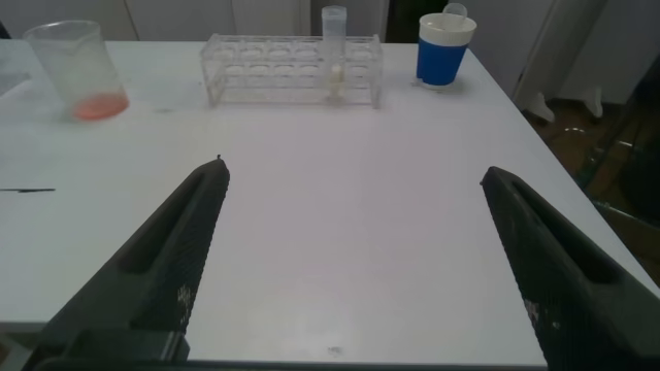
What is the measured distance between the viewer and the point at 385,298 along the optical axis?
0.864 ft

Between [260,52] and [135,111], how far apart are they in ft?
0.631

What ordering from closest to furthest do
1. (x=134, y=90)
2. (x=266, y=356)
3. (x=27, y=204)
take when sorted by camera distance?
(x=266, y=356), (x=27, y=204), (x=134, y=90)

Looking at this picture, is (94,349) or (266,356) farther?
(266,356)

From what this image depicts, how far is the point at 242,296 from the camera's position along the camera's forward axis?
10.42 inches

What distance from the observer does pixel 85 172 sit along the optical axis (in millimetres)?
368

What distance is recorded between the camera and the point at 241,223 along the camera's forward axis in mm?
318

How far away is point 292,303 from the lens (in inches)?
10.25

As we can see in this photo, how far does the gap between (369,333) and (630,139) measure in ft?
5.899

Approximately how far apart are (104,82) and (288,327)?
0.398m

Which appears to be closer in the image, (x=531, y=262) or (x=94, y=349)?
(x=94, y=349)

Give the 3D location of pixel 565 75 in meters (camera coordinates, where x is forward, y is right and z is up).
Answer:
(1.728, 1.243, 0.592)

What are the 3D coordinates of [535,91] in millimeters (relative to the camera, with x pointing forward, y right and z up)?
(1644, 1032, 485)

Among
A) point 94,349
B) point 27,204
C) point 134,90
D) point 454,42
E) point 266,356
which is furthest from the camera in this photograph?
point 134,90

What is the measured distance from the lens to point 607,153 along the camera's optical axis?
1.016 metres

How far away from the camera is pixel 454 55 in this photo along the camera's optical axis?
0.472 meters

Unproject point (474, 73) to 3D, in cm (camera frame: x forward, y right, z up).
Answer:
(54.9, 24.3, 19.0)

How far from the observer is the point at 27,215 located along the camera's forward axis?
1.060 feet

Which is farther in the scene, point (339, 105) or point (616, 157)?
point (616, 157)

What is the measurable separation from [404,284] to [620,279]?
0.206m

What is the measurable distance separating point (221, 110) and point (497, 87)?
417 mm

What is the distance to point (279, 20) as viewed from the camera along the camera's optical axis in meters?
1.093

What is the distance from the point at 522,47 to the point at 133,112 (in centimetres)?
156.1
